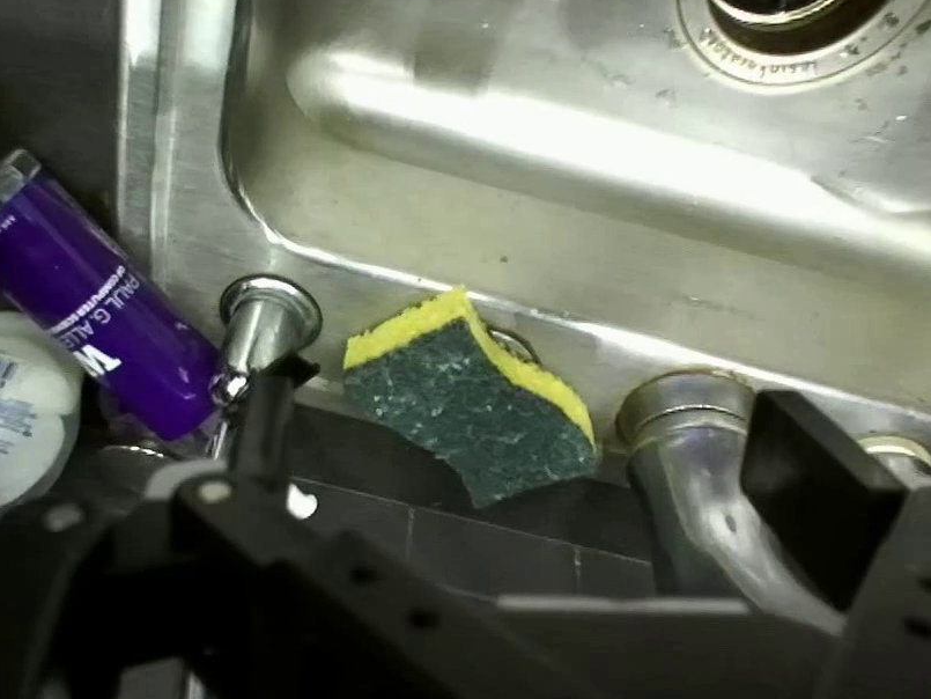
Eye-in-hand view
Compute the real length of the sponge. That's around 11.1 centimetres.
depth from camera for the purple bottle That's 32.5 centimetres.
